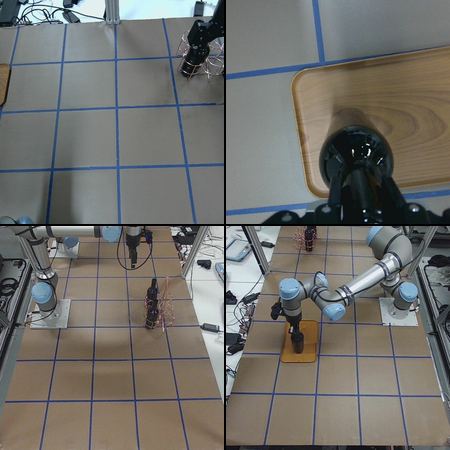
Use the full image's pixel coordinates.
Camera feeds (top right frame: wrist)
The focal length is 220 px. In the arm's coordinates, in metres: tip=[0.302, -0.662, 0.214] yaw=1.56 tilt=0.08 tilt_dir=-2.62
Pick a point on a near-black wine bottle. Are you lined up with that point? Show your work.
Near-black wine bottle: at (355, 151)
Going straight down, the gripper lands at: (362, 190)
Error right in the picture ≈ -0.004 m
Error up in the picture ≈ 0.022 m
Picture right, in the arm's axes = (cos(yaw), sin(yaw)) = (cos(1.56), sin(1.56)) = (0.011, 1.000)
Picture up, in the arm's axes = (-sin(yaw), cos(yaw)) = (-1.000, 0.011)
Move = error right × picture right + error up × picture up = -0.004 × (0.011, 1.000) + 0.022 × (-1.000, 0.011) = (-0.022, -0.004) m
Target = tip + move = (0.302, -0.662) + (-0.022, -0.004) = (0.280, -0.666) m
Distance to move = √((-0.022)² + (-0.004)²) = 0.022 m
Lined up (within 0.02 m)? 0.022 ≥ 0.02, so no
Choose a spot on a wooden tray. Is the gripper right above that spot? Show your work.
Wooden tray: at (428, 107)
Going straight down, the gripper lands at: (362, 190)
Error right in the picture ≈ 0.118 m
Error up in the picture ≈ 0.058 m
Picture right, in the arm's axes = (cos(yaw), sin(yaw)) = (cos(1.56), sin(1.56)) = (0.011, 1.000)
Picture up, in the arm's axes = (-sin(yaw), cos(yaw)) = (-1.000, 0.011)
Move = error right × picture right + error up × picture up = 0.118 × (0.011, 1.000) + 0.058 × (-1.000, 0.011) = (-0.057, 0.119) m
Target = tip + move = (0.302, -0.662) + (-0.057, 0.119) = (0.245, -0.543) m
Distance to move = √((-0.057)² + 0.119²) = 0.132 m
Lined up (within 0.02 m)? 0.132 ≥ 0.02, so no
